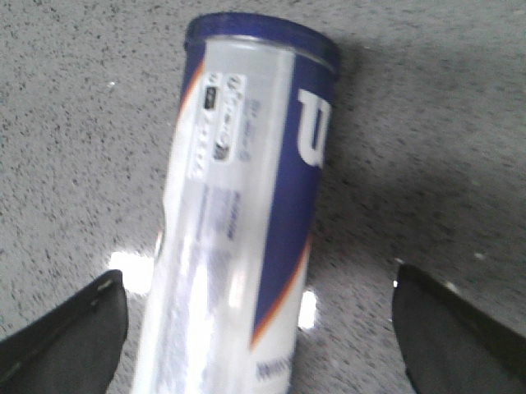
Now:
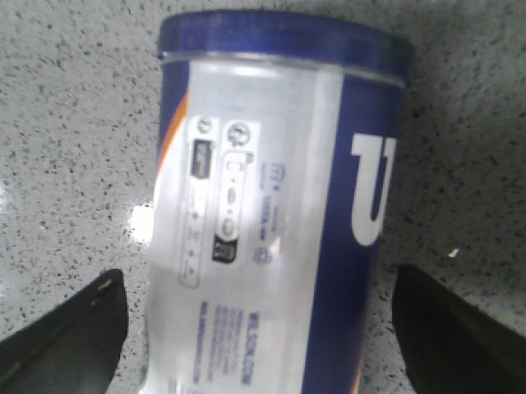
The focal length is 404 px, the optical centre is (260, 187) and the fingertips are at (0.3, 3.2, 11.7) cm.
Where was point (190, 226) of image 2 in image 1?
[200, 139]
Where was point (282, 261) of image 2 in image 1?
[256, 159]
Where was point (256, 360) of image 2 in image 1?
[237, 223]
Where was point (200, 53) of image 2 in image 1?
[213, 36]
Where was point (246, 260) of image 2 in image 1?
[234, 159]
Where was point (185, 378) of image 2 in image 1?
[190, 238]
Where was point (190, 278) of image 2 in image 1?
[198, 172]
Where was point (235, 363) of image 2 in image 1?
[223, 223]
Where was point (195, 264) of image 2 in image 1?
[202, 163]
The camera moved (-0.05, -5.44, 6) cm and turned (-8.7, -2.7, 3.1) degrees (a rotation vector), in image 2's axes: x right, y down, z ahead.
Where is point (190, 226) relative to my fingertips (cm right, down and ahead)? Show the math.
Same point in image 1: (200, 139)
Lens distortion: small
Without the rotation = (200, 139) rotated by (8.7, 2.7, -3.1) degrees = (214, 79)
Parallax in y = 79 - 226 = -147 px
Pixels from centre = 79 - 187 = -108 px
Depth = (focal length * move down - pixels from centre * move ahead) / parallax = (404 * (-5.44) - (-108) * 6) / (-147) = (-2197.76 - (-648)) / (-147) = -1549.76 / (-147) = 10.5 cm
Right of the camera = (x - centre x) * depth / focal length = (190 - 260) * 10.5 / 404 = -1.8 cm
Down from the camera = (y - centre y) * depth / focal length = (226 - 187) * 10.5 / 404 = 1.0 cm
From the fingertips = (right, down, depth) - fingertips = (-1.8, 1.0, 10.5) - (0.3, 3.2, 11.7) = (-2.1, -2.2, -1.2) cm
Between the fingers? no
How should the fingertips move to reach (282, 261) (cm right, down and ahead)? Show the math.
Same point in image 1: (256, 159)
Lens distortion: small
Without the rotation = (256, 159) rotated by (8.7, 2.7, -3.1) degrees = (272, 96)
Parallax in y = 96 - 261 = -165 px
Pixels from centre = 96 - 187 = -91 px
Depth = (focal length * move down - pixels from centre * move ahead) / parallax = (404 * (-5.44) - (-91) * 6) / (-165) = (-2197.76 - (-546)) / (-165) = -1651.76 / (-165) = 10.0 cm
Right of the camera = (x - centre x) * depth / focal length = (282 - 260) * 10.0 / 404 = 0.5 cm
Down from the camera = (y - centre y) * depth / focal length = (261 - 187) * 10.0 / 404 = 1.8 cm
From the fingertips = (right, down, depth) - fingertips = (0.5, 1.8, 10.0) - (0.3, 3.2, 11.7) = (0.2, -1.4, -1.7) cm
Between the fingers? no
